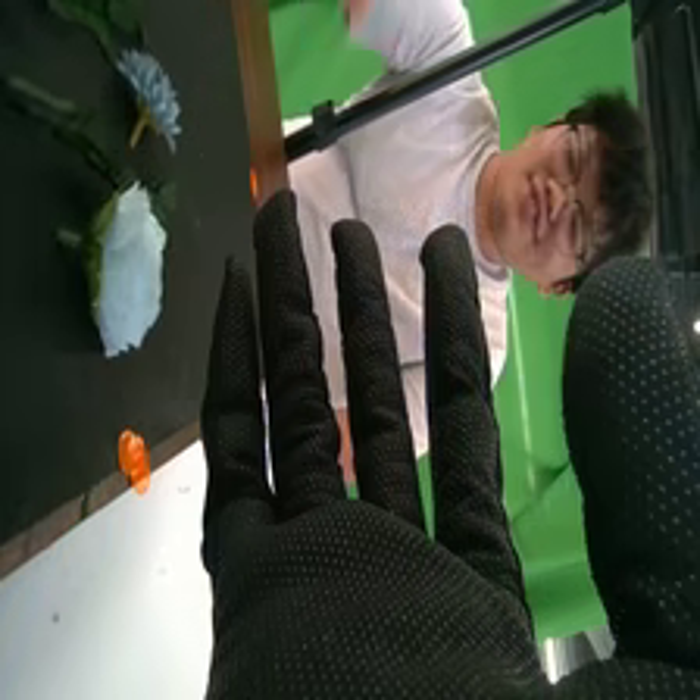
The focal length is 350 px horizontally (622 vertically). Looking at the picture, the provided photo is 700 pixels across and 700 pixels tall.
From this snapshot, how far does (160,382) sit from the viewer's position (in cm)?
20.9

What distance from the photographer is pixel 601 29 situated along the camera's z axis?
4.379ft

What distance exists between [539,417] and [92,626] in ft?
4.852

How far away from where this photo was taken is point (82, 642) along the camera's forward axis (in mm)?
147

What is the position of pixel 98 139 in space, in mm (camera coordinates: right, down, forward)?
(-134, -61, 183)

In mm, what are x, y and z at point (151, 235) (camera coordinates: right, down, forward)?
(-97, -30, 169)

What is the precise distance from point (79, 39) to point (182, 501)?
0.151 meters

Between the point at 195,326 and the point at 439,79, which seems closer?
the point at 195,326

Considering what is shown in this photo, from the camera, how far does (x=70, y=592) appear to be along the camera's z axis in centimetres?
14.4

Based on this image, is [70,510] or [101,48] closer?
[70,510]

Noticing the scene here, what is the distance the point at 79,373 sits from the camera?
15.9 centimetres

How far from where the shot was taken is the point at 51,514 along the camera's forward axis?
0.462ft

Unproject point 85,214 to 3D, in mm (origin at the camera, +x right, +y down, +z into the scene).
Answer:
(-131, -37, 171)

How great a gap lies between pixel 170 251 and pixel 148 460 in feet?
0.264

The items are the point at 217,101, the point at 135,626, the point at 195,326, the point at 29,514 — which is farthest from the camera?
the point at 217,101

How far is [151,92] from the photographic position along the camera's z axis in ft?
0.659

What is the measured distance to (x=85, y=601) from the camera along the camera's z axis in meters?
0.150

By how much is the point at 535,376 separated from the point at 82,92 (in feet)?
4.825

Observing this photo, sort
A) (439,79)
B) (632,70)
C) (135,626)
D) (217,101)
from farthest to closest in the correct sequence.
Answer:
(632,70), (439,79), (217,101), (135,626)

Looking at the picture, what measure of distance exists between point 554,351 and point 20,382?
1523mm

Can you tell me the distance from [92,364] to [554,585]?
158.1 cm

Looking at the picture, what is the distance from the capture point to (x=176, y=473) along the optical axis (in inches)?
8.34

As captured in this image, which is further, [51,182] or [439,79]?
[439,79]
